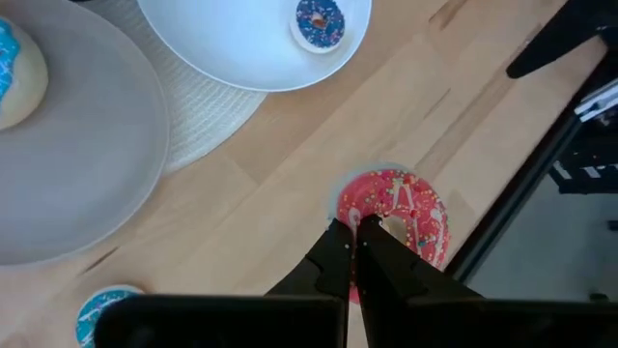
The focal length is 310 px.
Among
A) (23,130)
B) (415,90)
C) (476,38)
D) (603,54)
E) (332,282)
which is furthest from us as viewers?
(603,54)

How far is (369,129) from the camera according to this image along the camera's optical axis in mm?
299

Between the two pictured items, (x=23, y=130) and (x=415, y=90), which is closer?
(x=23, y=130)

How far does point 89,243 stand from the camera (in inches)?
8.40

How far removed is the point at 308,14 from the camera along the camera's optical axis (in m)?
0.265

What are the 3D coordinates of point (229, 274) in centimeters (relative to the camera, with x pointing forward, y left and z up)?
(25.7, 6.8, -7.9)

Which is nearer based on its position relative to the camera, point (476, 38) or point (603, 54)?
point (476, 38)

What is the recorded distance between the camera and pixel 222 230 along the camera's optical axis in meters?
0.257

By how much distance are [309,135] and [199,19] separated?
13.3cm

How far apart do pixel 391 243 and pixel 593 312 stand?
4.9 centimetres

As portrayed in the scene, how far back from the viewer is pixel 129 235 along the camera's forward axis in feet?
0.783

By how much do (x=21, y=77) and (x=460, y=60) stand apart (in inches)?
14.86

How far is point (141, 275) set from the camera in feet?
0.784

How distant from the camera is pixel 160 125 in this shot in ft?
0.777

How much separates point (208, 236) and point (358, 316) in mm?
197

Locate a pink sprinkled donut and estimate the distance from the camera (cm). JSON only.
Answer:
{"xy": [395, 215], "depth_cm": 10.5}

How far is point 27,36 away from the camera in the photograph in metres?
0.212

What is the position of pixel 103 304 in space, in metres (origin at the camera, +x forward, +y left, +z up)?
(0.215, 0.145, -0.089)
